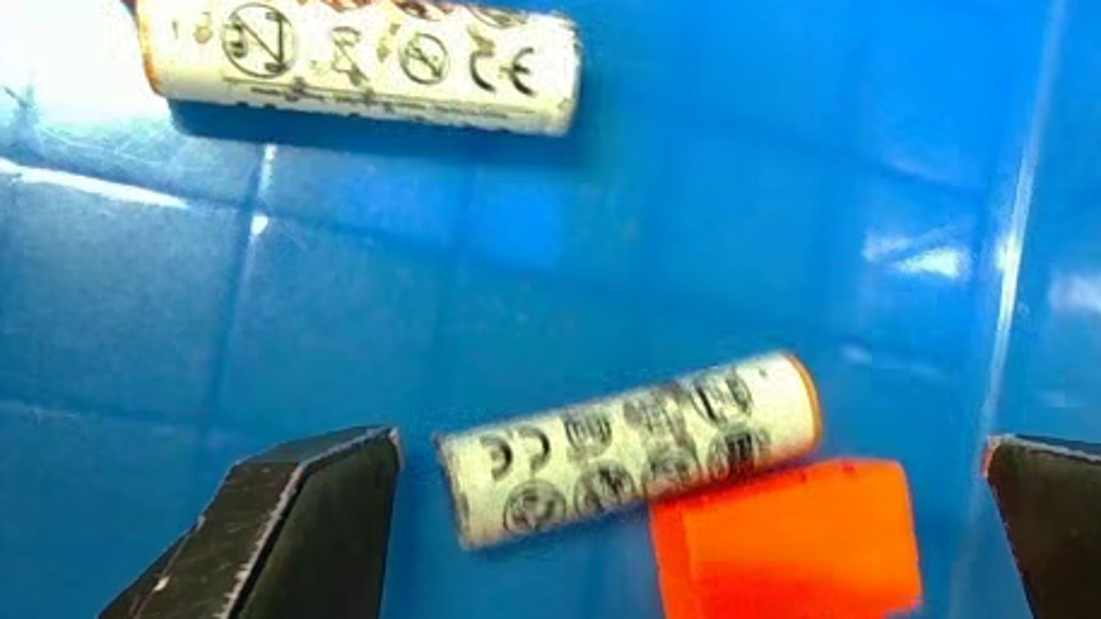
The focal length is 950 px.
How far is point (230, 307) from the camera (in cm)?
10.9
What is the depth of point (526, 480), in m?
0.108
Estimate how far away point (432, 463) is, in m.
0.117
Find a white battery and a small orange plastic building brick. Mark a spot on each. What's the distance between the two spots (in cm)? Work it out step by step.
White battery: at (225, 42), depth ≈ 10.0 cm
Small orange plastic building brick: at (798, 555), depth ≈ 11.3 cm
Gap in the image plane ≈ 8.4 cm
Depth gap = 11.3 - 10.0 = 1.3 cm
Straight-line distance = √(gap in the image plane² + depth gap²) = √(8.4² + 1.3²) = 8.5 cm
